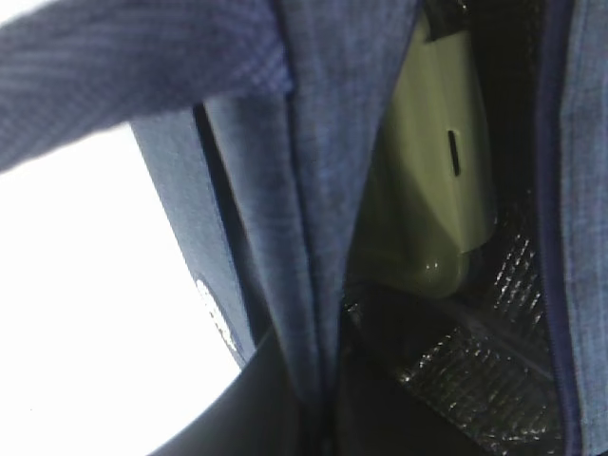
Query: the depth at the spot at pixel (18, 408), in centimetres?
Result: 25.9
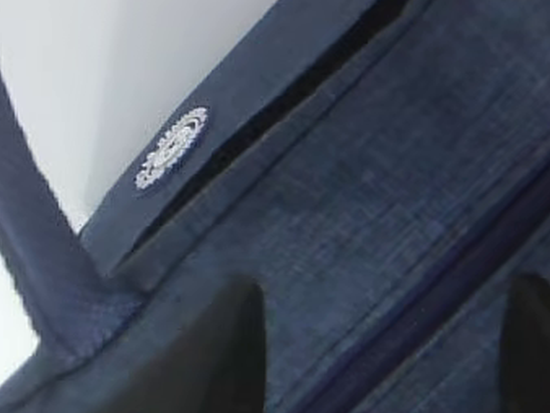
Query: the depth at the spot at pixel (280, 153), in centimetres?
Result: 16.2
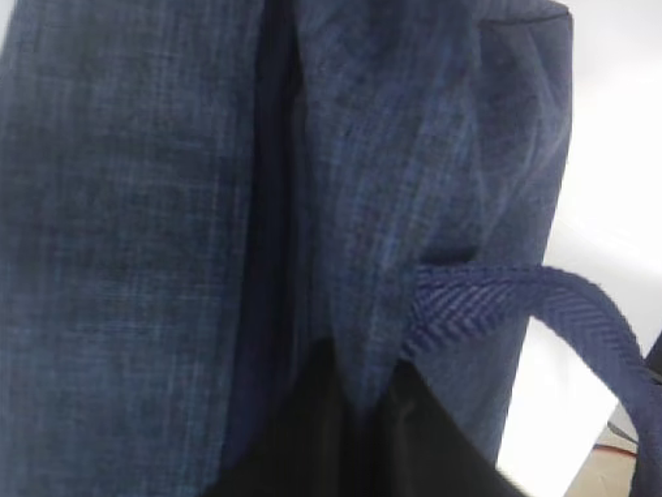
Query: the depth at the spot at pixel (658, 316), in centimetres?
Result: 31.2
